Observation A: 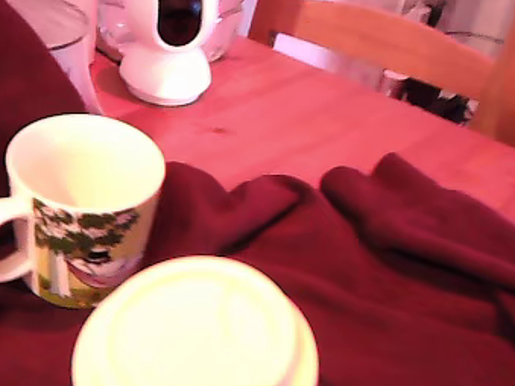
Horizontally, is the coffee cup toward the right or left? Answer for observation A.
Left.

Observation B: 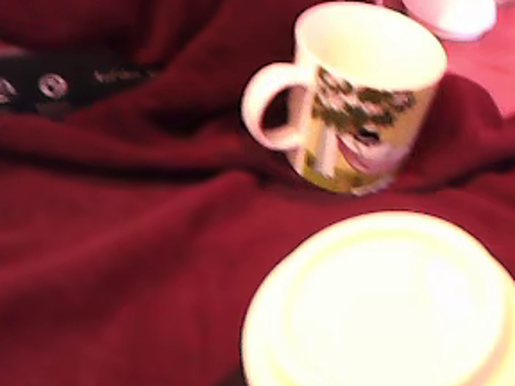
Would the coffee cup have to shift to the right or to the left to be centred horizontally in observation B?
Left.

